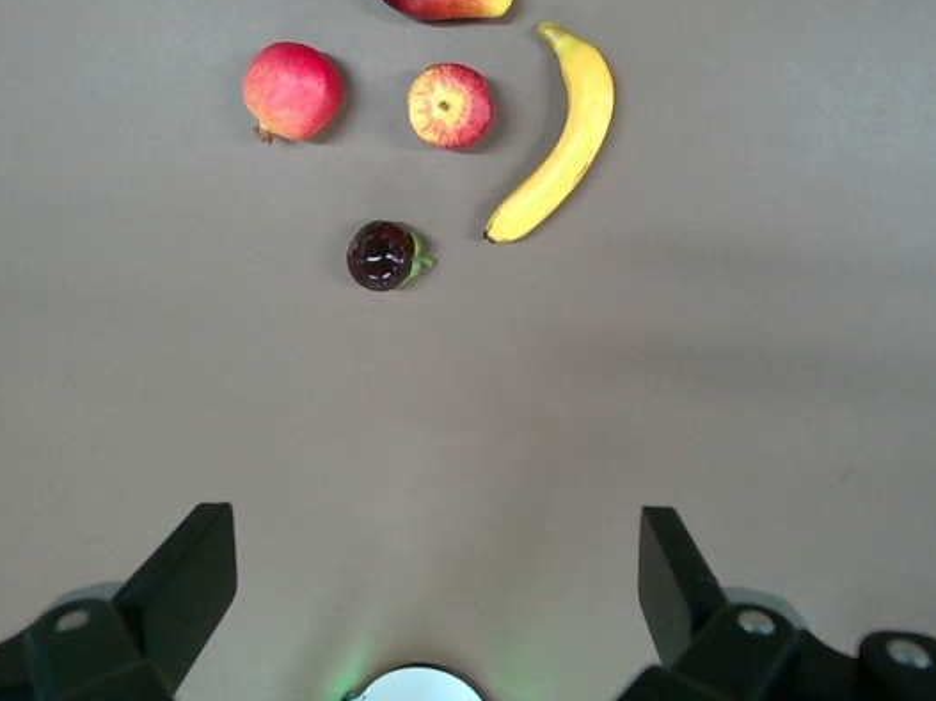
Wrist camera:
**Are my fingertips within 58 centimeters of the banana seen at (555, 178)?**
yes

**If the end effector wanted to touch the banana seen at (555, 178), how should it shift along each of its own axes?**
right by 7.3 centimeters, then up by 11.3 centimeters, then forward by 42.6 centimeters

